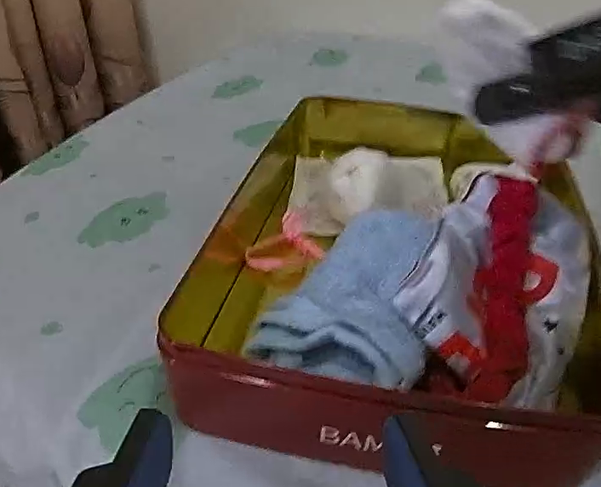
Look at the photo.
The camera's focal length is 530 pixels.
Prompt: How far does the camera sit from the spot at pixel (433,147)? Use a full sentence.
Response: Relative to the camera, the spot at pixel (433,147) sits at a depth of 35.3cm.

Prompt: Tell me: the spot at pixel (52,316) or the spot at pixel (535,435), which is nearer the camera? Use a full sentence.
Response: The spot at pixel (52,316) and the spot at pixel (535,435) differ in depth, and the closer of them is the spot at pixel (535,435).

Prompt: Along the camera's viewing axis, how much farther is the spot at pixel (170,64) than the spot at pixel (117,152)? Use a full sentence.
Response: Taking the spot at pixel (117,152) as the reference, the spot at pixel (170,64) is farther away by 42.1cm.

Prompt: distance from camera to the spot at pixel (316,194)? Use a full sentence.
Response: The scene depth at the spot at pixel (316,194) is 32.6cm.

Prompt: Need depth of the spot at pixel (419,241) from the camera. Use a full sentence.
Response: The spot at pixel (419,241) lies at roughly 24.5cm from the camera.

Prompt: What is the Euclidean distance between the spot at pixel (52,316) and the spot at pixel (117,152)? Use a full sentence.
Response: The Euclidean distance from the spot at pixel (52,316) to the spot at pixel (117,152) measures 18.6cm.

